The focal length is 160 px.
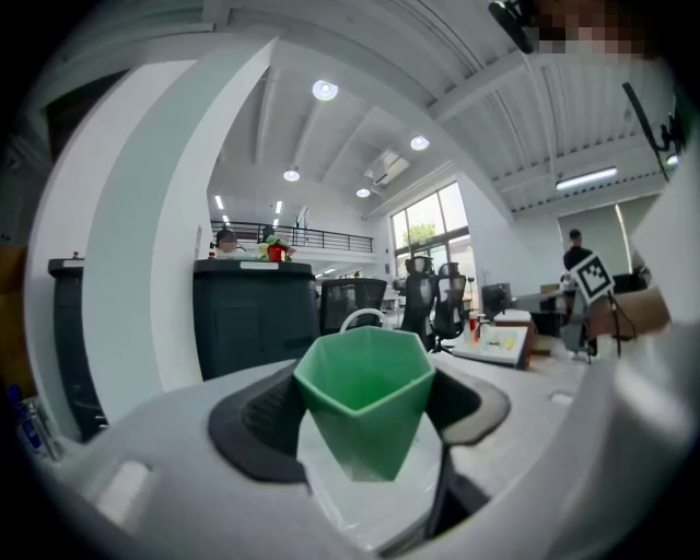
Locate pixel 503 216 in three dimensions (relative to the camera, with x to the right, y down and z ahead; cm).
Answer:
(340.4, -145.1, 289.8)

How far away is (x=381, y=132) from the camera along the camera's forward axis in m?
3.983

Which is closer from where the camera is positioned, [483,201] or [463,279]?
[463,279]

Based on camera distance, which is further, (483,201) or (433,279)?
(483,201)

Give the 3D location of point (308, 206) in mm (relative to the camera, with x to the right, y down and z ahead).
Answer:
(-1777, -2812, 5930)

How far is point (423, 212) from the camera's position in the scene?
5639 millimetres

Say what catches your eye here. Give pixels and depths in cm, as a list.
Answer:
- cup (364,394): 11.4 cm

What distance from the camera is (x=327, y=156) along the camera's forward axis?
16.213 feet

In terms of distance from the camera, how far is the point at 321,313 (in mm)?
998

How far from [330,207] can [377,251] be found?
2771 mm

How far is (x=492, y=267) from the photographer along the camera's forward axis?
12.143ft

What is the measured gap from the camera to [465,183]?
405.2cm

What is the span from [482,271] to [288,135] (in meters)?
7.015

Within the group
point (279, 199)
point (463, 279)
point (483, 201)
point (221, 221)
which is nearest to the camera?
point (463, 279)

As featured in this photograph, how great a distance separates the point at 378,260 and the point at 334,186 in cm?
375.2

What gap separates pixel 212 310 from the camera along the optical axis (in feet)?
1.557

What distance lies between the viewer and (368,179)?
238.38 inches

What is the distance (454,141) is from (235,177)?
624.0cm
